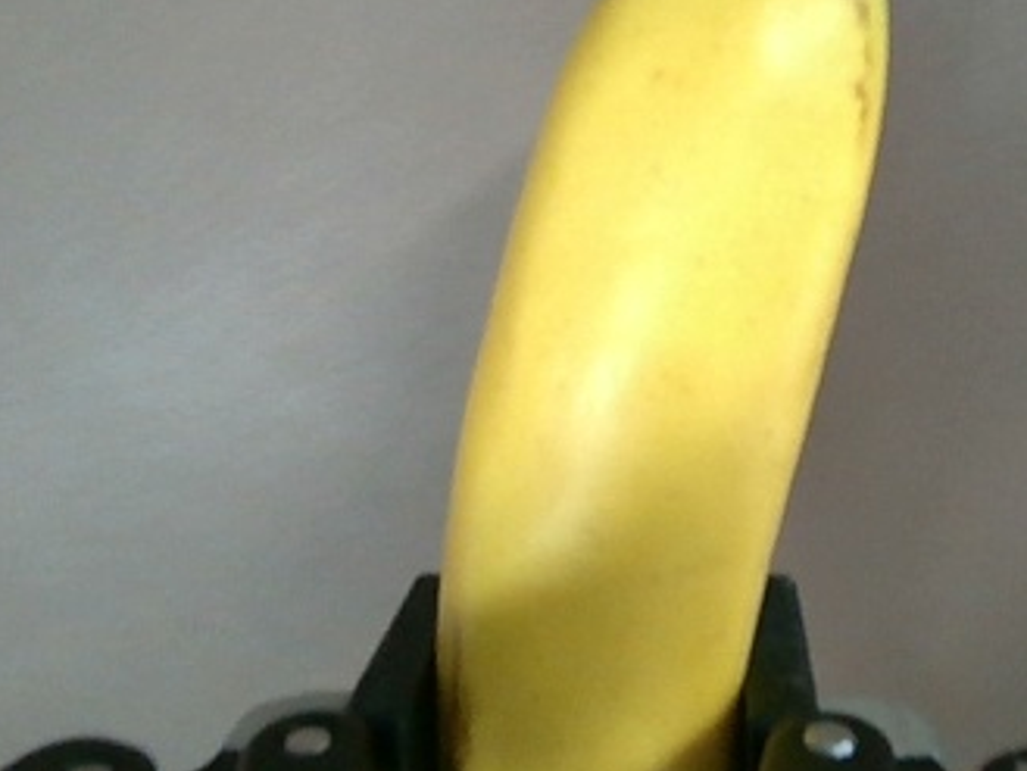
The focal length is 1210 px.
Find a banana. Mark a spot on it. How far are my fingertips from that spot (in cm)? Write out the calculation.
Where the fingertips would meet: pixel (599, 686), depth ~ 16.4 cm
Banana: pixel (682, 238), depth ~ 11.8 cm
Forward = object depth - fingertip depth = 11.8 - 16.4 = -4.6 cm
Right of the fingertips ~ 1.1 cm
Down from the fingertips ~ -6.1 cm
Straight-line distance = sqrt(forward**2 + right**2 + down**2) = sqrt((-4.6)**2 + 1.1**2 + (-6.1)**2) = 7.7 cm
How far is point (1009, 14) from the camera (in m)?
0.22
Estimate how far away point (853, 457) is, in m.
0.23
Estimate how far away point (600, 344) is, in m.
0.12
